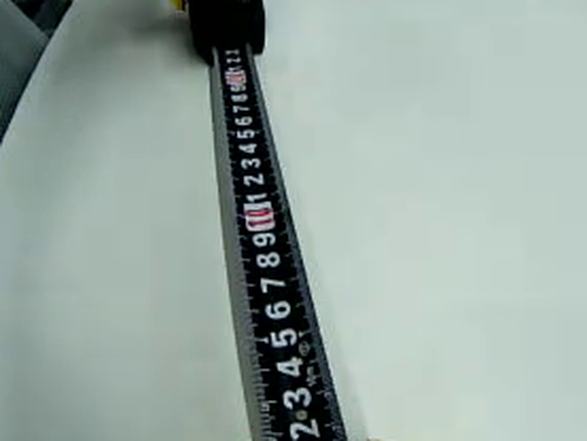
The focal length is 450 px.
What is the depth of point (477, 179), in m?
0.189
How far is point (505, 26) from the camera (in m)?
0.276
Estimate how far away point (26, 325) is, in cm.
15.8
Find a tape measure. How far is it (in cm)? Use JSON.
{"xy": [282, 363], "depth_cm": 13.3}
